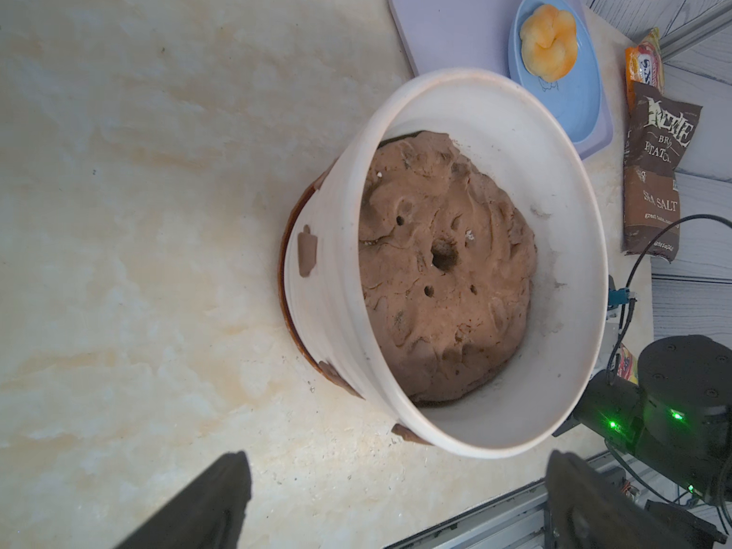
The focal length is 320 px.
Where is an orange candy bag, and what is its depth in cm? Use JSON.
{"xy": [644, 55], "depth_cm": 56.3}
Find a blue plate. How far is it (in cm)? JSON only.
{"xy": [572, 95], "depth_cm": 48.9}
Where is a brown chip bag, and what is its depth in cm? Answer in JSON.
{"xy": [663, 120], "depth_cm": 56.2}
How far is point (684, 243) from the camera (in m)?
0.600
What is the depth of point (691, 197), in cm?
60.3
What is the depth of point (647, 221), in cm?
54.4
